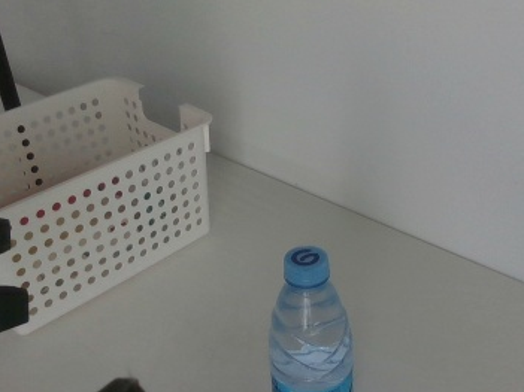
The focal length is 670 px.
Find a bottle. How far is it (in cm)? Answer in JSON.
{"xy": [314, 342], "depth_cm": 47.0}
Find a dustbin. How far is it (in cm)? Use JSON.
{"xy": [67, 185], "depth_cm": 58.8}
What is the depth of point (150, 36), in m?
0.894
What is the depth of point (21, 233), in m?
0.574
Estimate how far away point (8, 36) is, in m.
1.137
